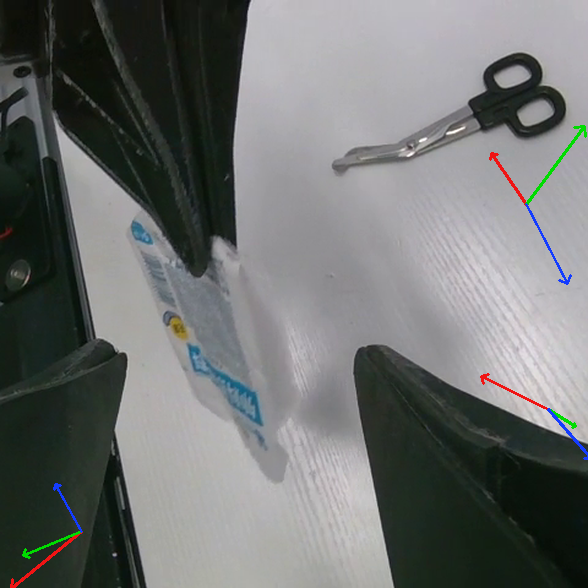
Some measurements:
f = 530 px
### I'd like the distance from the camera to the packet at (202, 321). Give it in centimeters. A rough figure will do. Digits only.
20

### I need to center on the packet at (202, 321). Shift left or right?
left

